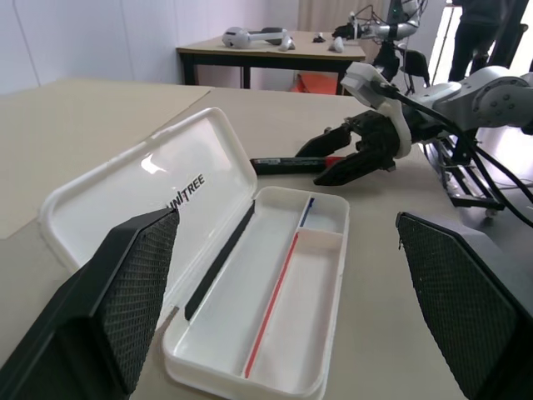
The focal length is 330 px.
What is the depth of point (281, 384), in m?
0.18
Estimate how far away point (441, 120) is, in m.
0.35
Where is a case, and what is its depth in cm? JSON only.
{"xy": [254, 279], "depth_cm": 24.0}
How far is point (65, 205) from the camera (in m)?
0.16
